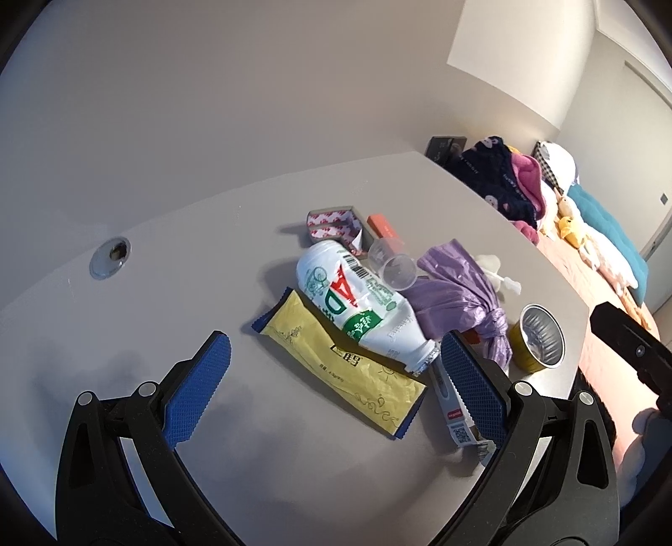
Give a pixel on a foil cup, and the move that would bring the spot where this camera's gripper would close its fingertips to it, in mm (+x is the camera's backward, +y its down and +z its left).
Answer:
(540,336), offset (-113, 52, -254)

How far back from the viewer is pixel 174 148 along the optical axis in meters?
0.226

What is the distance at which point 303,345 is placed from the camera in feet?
0.621

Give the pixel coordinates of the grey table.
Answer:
[168, 261]

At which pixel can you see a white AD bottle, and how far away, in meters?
(357, 301), 0.210 meters

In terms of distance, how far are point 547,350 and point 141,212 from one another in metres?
0.529

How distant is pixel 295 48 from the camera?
21.7 centimetres

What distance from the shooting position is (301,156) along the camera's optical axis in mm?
356

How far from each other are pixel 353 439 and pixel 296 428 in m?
0.044

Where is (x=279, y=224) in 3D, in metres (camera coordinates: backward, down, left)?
(-0.297, -0.051, 0.069)

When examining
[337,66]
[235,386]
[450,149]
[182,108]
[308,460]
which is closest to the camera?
[308,460]

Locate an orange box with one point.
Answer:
(384, 227)

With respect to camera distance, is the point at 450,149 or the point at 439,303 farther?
the point at 450,149

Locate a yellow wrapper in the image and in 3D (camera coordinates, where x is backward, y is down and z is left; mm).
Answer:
(336, 356), at (-184, 66, 1)

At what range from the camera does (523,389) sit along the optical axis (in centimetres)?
6.1

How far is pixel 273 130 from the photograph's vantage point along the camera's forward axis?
0.295 meters

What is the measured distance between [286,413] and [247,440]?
0.127 feet

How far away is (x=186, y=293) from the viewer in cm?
21.8

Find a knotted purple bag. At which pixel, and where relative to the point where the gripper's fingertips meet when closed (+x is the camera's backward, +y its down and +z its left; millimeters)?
[458, 294], offset (-65, -13, -99)

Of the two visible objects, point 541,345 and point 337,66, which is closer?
point 541,345

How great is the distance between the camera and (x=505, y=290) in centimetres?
29.2

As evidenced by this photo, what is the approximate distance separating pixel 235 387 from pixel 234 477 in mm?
75

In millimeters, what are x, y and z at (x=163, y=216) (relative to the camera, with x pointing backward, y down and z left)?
(-274, -66, 225)
